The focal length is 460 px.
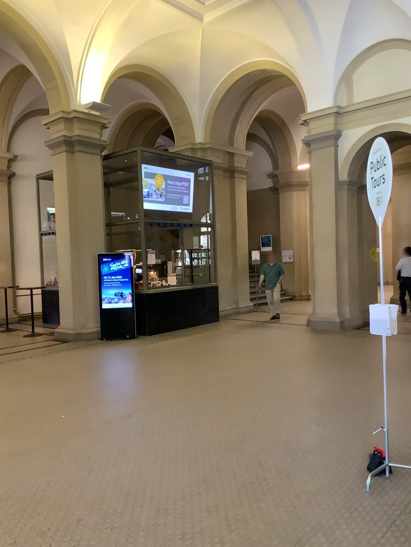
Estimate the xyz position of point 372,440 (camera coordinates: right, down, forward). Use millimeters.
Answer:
(1424, 1467, 3861)

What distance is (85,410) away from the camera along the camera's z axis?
4.92m

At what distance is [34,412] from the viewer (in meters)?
4.85

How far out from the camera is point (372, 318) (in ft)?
10.7

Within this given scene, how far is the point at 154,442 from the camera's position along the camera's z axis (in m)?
4.04

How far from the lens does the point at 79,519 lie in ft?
9.51

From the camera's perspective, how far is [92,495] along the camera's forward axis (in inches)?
125

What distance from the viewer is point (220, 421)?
14.8 feet

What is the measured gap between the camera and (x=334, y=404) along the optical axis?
189 inches

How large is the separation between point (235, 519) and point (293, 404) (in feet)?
7.17

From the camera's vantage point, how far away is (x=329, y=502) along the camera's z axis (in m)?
2.99

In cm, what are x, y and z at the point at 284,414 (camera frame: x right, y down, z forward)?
(81, 149, 461)

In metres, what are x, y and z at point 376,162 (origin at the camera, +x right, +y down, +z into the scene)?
(1.22, -0.74, 3.21)

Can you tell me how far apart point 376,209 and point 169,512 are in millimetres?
2564
